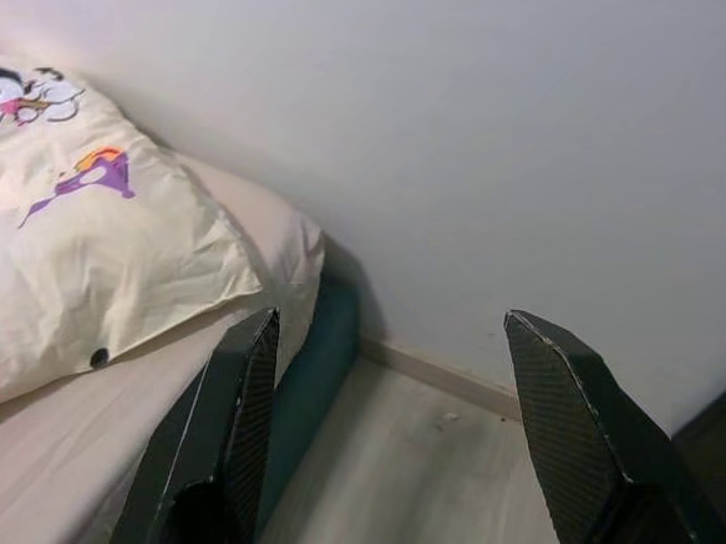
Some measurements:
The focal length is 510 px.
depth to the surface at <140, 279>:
48.8 cm.
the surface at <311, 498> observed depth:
81.6 cm.
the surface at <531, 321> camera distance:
10.6 cm.
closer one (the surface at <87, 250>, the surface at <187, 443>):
The surface at <187, 443>.
